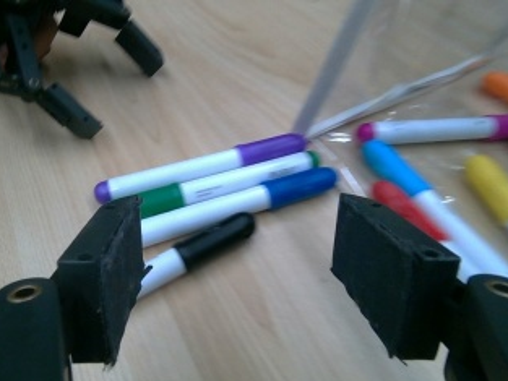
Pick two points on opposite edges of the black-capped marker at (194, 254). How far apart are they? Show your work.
Actual span ≈ 1.3 cm
Opposite edges: (187, 240), (199, 263)
Span in the image = √((199 − 187)² + (263 − 240)²) = 26 px
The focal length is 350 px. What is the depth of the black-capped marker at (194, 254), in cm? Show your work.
Depth = focal length × actual span / span in the image = 350 × 1.3 / 26 = 17.5 cm
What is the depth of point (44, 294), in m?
0.066
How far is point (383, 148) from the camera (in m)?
0.215
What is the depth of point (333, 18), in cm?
34.5
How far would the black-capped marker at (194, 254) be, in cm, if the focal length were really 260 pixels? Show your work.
Depth = focal length × actual span / span in the image = 260 × 1.3 / 26 = 13.0 cm
